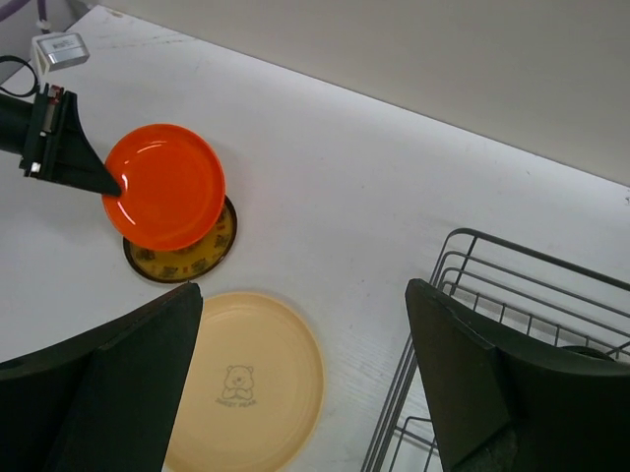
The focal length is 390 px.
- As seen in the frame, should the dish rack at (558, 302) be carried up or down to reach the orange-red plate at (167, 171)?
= up
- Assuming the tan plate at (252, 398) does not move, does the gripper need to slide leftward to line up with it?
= yes
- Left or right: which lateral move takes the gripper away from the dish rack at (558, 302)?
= left
